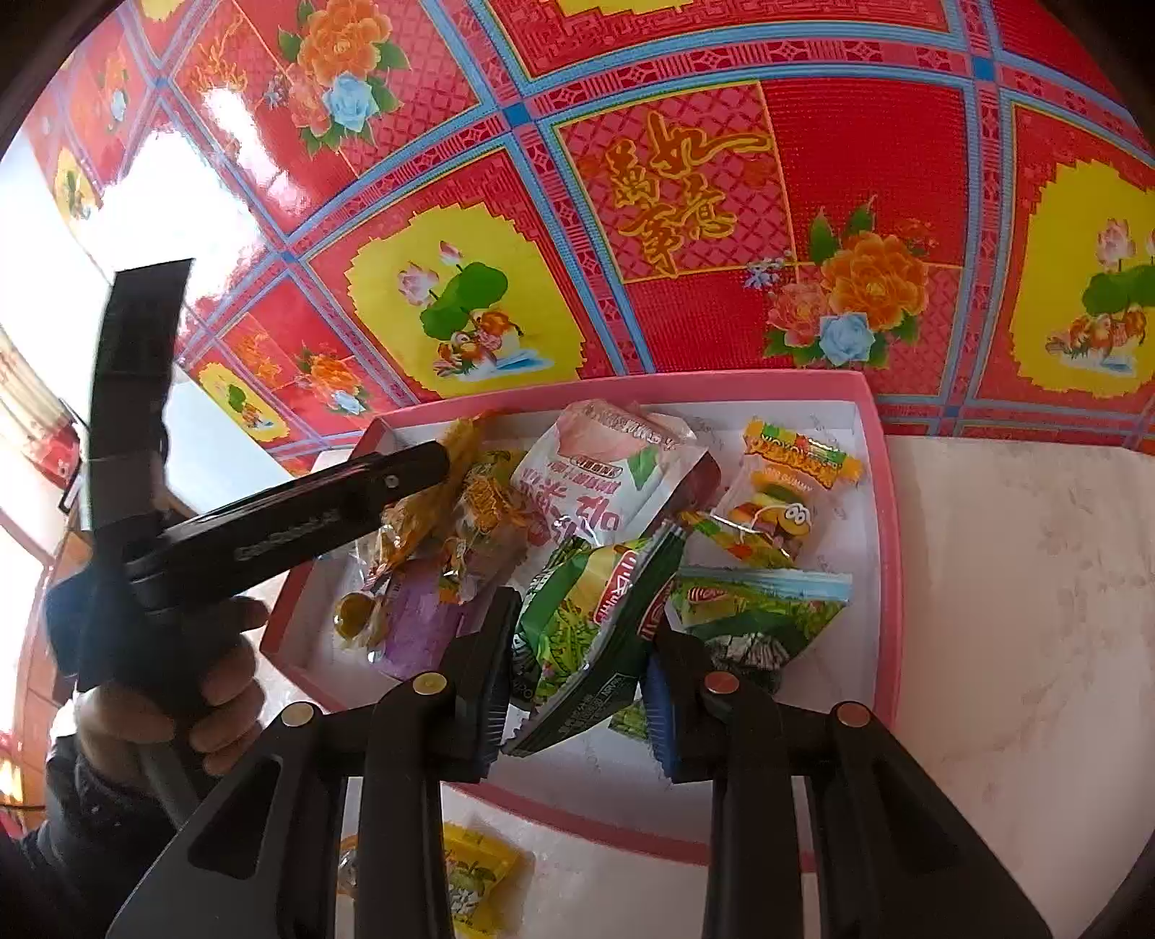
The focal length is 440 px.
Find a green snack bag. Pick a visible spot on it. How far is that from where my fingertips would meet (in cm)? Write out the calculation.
Where the fingertips would meet: pixel (582, 606), depth ≈ 12.9 cm
Green snack bag: pixel (591, 614), depth ≈ 8.8 cm
Ahead = object depth - fingertip depth = 8.8 - 12.9 = -4.1 cm
Right of the fingertips ≈ 0.2 cm
Down from the fingertips ≈ -1.0 cm
Straight-line distance = √(ahead² + right² + down²) = √((-4.1)² + 0.2² + (-1.0)²) = 4.2 cm
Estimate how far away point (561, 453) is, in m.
0.184
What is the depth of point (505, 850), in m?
0.119
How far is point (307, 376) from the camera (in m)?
0.260
